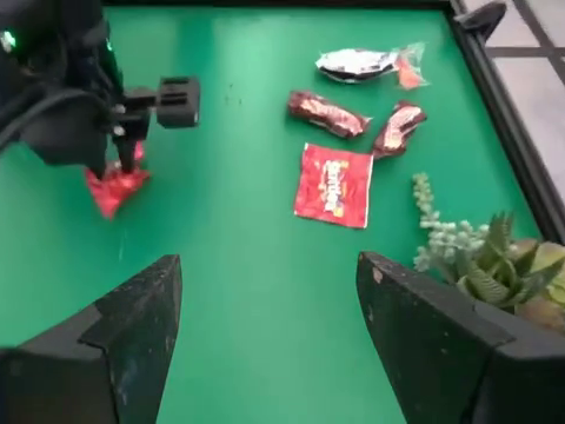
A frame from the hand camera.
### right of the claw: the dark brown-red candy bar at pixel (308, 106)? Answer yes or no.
yes

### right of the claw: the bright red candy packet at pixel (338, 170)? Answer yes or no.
yes

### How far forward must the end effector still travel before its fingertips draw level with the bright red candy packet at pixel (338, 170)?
29.6 centimetres

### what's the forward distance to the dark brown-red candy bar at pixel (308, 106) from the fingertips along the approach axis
34.5 centimetres

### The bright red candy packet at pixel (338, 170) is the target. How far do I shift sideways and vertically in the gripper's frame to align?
right 10.2 centimetres; down 4.6 centimetres

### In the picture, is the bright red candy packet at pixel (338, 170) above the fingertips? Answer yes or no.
yes

